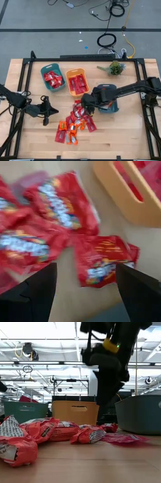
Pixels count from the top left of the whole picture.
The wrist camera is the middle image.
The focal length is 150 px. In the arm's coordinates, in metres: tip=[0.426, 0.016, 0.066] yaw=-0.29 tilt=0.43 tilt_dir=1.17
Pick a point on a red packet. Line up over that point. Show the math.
Red packet: pixel (106, 264)
Spot straight below the gripper: (80, 262)
Error right in the image ≈ 0.029 m
Error up in the image ≈ -0.002 m
Image right, in the arm's axes = (cos(yaw), sin(yaw)) = (cos(-0.29), sin(-0.29)) = (0.958, -0.286)
Image up, in the arm's axes = (-sin(yaw), cos(yaw)) = (0.286, 0.958)
Move = error right × image right + error up × image up = 0.029 × (0.958, -0.286) + (-0.002) × (0.286, 0.958) = (0.027, -0.010) m
Goal = tip + move = (0.426, 0.016) + (0.027, -0.010) = (0.453, 0.006) m
Length of the move = √(0.027² + (-0.010)²) = 0.029 m
Lined up to begin with (within 0.02 m)? 0.029 ≥ 0.02, so no
